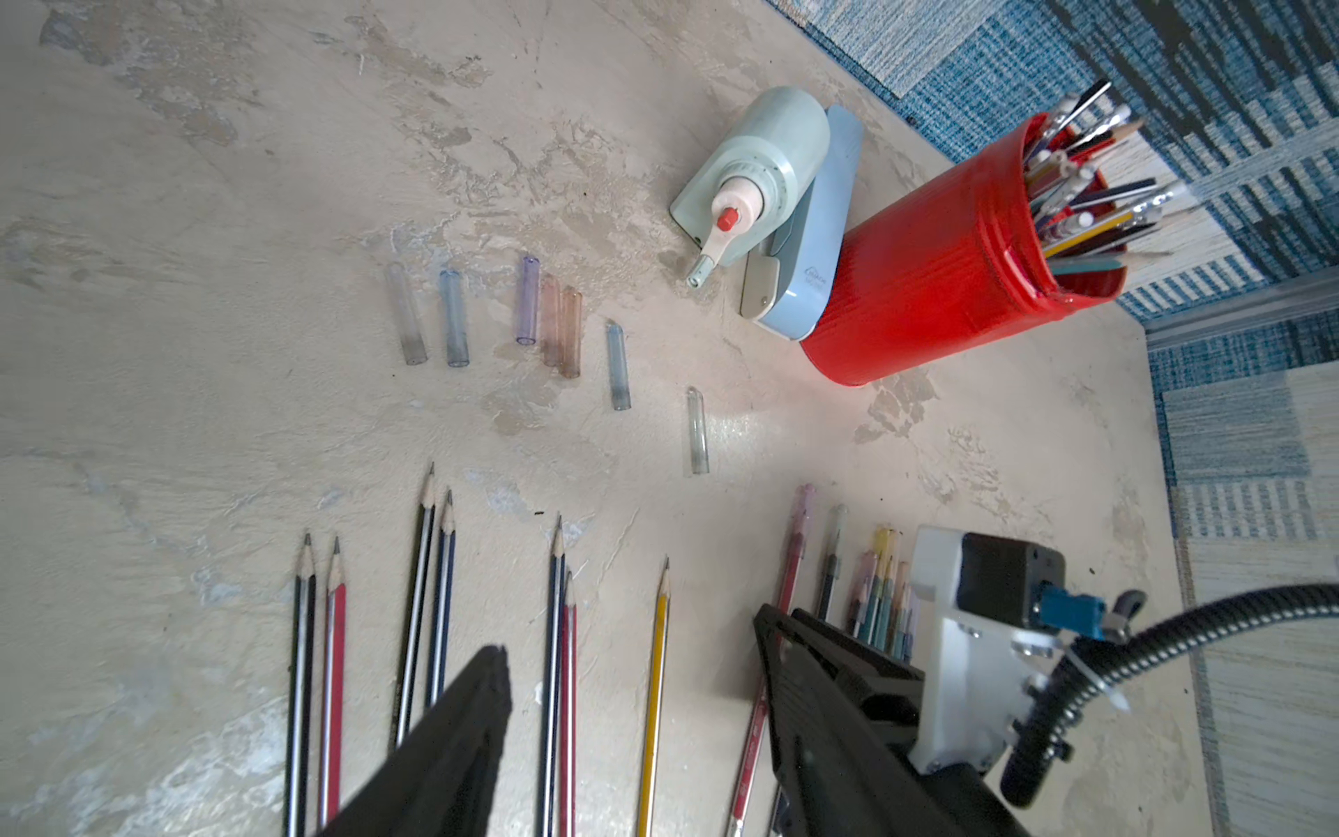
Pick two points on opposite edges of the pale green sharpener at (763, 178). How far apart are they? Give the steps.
Actual size ≈ 5.3 cm
Opposite edges: (720, 144), (796, 204)
Size in pixels = √((796 − 720)² + (204 − 144)²) = 97 px
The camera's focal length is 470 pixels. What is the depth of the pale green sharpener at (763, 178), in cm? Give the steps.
Depth = focal length × actual size / size in pixels = 470 × 5.3 / 97 = 25.7 cm
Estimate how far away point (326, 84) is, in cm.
23.4
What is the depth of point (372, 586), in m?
0.199
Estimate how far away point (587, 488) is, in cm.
24.9
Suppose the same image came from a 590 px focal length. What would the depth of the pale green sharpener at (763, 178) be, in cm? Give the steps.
Depth = focal length × actual size / size in pixels = 590 × 5.3 / 97 = 32.2 cm
